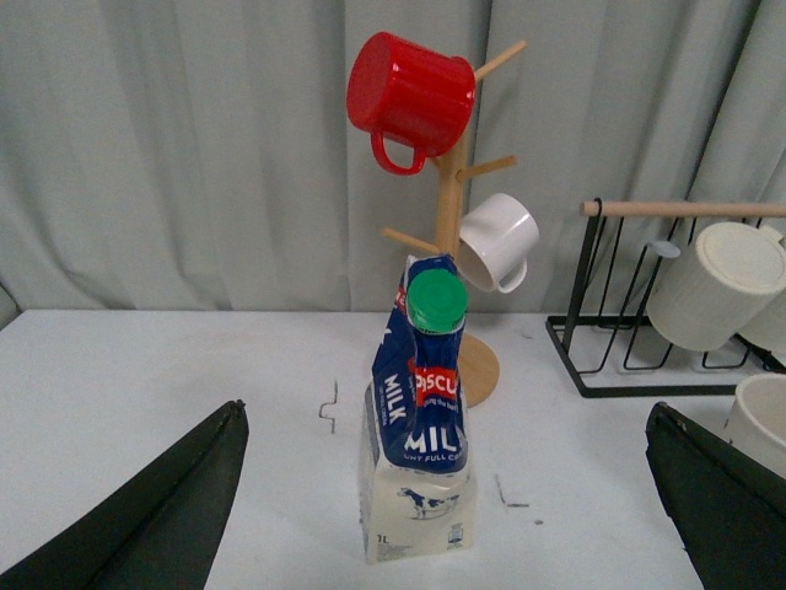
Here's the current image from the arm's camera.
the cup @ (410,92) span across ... 0.089 meters.
